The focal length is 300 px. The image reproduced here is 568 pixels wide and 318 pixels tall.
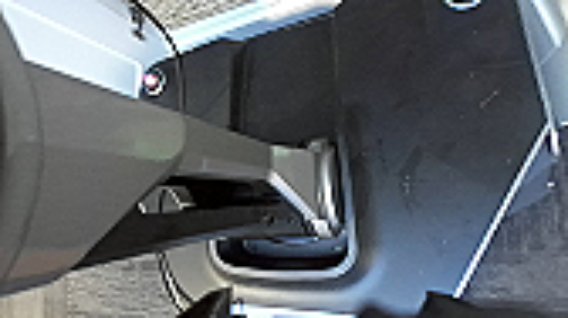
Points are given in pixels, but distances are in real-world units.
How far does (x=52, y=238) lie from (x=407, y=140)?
14.98 inches

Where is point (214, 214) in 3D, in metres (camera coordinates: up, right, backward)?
(-0.036, -0.041, -0.199)

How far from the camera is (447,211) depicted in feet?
1.147

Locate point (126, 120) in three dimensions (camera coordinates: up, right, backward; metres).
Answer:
(0.018, -0.065, -0.129)

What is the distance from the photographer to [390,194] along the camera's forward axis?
1.243 feet

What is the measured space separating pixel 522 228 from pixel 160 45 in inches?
37.50

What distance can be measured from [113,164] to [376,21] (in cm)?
43.6

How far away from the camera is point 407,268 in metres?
0.354

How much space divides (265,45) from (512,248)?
61.8cm

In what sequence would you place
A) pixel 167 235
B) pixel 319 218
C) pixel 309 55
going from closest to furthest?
pixel 167 235 < pixel 319 218 < pixel 309 55

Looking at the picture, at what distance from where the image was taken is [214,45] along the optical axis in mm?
560

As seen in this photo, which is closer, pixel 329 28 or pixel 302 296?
pixel 302 296

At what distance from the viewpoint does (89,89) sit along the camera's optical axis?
0.378ft

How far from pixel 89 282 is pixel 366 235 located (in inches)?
42.01

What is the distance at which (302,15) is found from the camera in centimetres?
73.4

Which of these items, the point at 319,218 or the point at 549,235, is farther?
the point at 549,235

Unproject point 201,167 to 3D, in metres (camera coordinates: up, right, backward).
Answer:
(-0.004, -0.046, -0.181)

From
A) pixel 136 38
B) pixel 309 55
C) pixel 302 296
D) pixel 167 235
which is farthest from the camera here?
pixel 136 38

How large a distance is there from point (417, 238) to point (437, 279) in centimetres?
4.9

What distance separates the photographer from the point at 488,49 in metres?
0.366

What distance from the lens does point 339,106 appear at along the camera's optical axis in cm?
43.3

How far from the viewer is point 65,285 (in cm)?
107.8

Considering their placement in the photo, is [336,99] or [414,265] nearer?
[414,265]
